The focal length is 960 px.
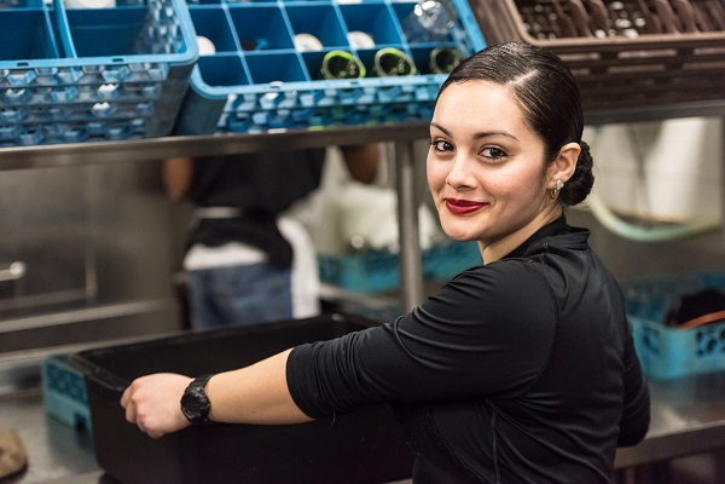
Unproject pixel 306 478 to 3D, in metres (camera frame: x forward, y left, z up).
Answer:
(1.53, 0.09, -0.38)

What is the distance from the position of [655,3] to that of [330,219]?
215 centimetres

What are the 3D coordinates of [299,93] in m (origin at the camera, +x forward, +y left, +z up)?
(1.63, 0.11, 0.25)

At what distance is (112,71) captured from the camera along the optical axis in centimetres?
144

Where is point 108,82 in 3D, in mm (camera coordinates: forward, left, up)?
(1439, 381, 238)

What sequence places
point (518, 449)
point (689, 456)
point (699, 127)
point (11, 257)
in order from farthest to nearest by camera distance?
1. point (11, 257)
2. point (699, 127)
3. point (689, 456)
4. point (518, 449)

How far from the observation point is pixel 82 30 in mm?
1669

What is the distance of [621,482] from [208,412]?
0.92 metres

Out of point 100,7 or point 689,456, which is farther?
point 689,456

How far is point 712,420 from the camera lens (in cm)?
187

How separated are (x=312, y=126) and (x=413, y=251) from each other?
13.5 inches

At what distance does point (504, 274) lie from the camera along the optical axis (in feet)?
4.15

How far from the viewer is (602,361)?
1.33 metres

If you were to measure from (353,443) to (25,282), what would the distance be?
2.39m

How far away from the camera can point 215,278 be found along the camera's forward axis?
10.5 feet

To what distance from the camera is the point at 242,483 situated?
150cm

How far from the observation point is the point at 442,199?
138 centimetres

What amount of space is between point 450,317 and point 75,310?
108 inches

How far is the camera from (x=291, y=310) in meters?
3.29

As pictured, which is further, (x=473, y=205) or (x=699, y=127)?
(x=699, y=127)

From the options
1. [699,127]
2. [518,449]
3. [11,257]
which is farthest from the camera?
[11,257]

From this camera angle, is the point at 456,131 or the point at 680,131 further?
the point at 680,131

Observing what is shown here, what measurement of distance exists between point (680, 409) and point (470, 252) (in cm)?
149
